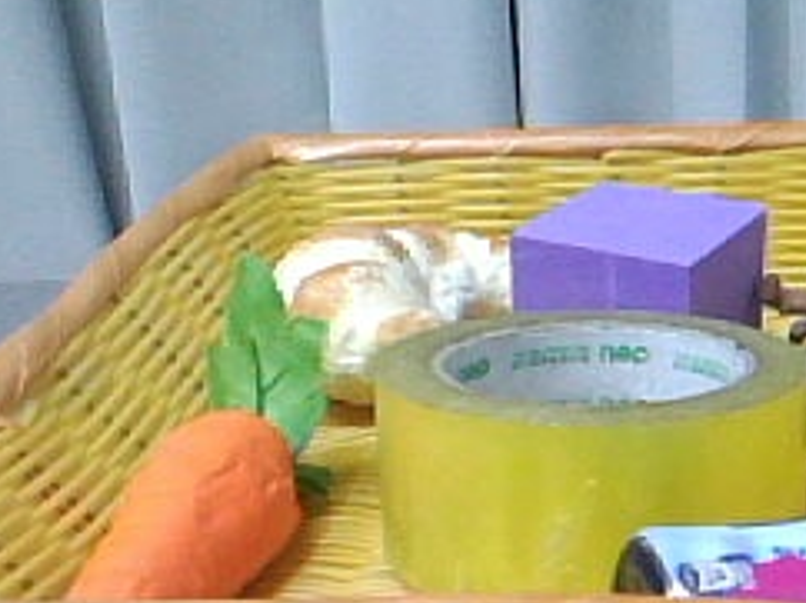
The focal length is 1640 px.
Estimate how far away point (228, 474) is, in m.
0.400
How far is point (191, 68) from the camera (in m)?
0.754
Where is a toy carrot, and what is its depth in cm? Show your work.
Position in the image: (208, 511)
Edges: (170, 432), (300, 500)
Apparent size = √((300 - 170)² + (500 - 432)²) = 147 px
True size ≈ 3.6 cm
Depth = focal length · true size / apparent size = 1640 · 3.6 / 147 = 40.2 cm
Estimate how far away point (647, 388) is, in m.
0.454
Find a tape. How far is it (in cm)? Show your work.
Position in the image: (534, 434)
Edges: (378, 453), (804, 453)
Apparent size = 804 - 378 = 426 px
True size ≈ 10.3 cm
Depth = focal length · true size / apparent size = 1640 · 10.3 / 426 = 39.7 cm
